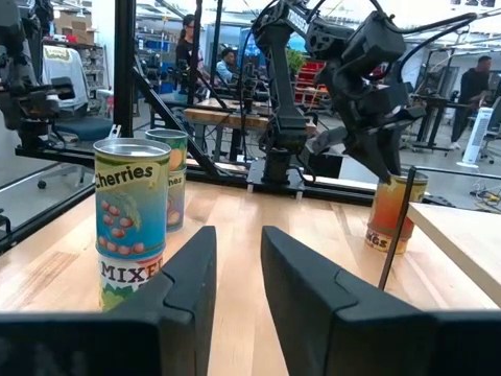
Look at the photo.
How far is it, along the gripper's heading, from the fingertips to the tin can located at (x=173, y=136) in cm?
42.4 cm

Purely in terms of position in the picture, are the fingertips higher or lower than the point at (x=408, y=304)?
higher

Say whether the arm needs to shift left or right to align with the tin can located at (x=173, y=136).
left

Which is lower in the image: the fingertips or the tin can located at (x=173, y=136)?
the fingertips

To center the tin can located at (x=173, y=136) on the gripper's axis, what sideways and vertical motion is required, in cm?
7.0 cm left, 5.3 cm down

